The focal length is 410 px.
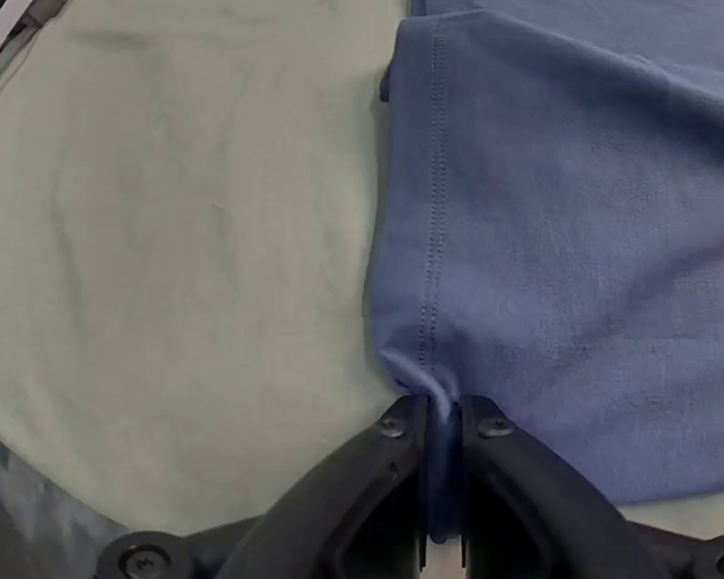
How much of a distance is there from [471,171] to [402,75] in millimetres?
43

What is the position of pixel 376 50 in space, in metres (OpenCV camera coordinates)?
(0.003, -0.105, 0.161)

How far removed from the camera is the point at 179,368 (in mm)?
141

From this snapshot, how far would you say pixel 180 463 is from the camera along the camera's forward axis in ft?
0.432

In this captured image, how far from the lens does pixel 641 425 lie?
0.104 metres

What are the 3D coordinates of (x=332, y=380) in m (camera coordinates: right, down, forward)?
(-0.010, 0.028, 0.127)

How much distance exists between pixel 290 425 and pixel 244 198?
0.085m

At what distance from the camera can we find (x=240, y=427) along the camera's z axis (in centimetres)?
13.0

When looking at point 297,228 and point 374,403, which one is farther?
point 297,228

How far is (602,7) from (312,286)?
0.589 feet

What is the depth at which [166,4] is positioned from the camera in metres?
0.225

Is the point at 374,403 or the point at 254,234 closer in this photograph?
the point at 374,403

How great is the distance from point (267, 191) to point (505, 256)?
91mm

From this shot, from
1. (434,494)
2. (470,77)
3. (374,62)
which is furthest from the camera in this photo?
(374,62)

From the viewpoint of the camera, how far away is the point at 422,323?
11.5 cm

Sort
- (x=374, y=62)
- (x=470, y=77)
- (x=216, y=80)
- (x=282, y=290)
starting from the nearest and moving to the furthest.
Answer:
(x=470, y=77)
(x=282, y=290)
(x=374, y=62)
(x=216, y=80)

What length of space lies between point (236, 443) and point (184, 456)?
0.023 meters

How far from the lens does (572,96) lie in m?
0.110

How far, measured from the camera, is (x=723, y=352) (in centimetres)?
9.7

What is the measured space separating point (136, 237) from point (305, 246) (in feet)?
0.270

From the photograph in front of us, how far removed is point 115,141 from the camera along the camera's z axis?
0.188 m

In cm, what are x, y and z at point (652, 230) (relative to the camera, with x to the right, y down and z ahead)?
(9.0, -1.6, 10.4)

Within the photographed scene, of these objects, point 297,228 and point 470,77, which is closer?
point 470,77
